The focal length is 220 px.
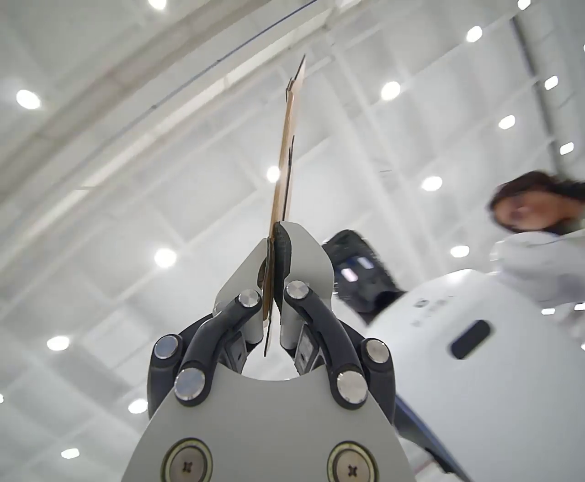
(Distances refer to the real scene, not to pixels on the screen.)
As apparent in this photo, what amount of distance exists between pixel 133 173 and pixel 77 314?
9.030ft

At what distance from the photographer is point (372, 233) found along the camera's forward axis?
3.509 m

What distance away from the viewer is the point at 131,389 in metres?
4.073

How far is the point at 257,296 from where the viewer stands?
8.6cm

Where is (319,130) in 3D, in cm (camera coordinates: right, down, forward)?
(54.3, -146.7, 318.6)

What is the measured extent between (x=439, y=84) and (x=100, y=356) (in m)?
7.367

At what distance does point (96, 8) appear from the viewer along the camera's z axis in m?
2.249

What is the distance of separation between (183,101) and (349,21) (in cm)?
249.5

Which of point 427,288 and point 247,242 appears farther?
point 247,242

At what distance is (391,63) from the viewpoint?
116.88 inches

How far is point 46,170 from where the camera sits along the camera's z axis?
300.1cm

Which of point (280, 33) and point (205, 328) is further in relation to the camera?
point (280, 33)

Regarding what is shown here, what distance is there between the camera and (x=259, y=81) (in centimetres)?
311.4

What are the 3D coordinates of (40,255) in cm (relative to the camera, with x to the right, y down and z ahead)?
(-424.5, 44.7, 363.2)

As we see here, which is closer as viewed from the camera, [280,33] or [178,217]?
[280,33]

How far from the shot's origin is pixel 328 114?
3.126m

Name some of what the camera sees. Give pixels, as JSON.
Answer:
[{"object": "carton", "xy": [284, 170]}]

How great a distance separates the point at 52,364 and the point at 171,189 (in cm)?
412.2
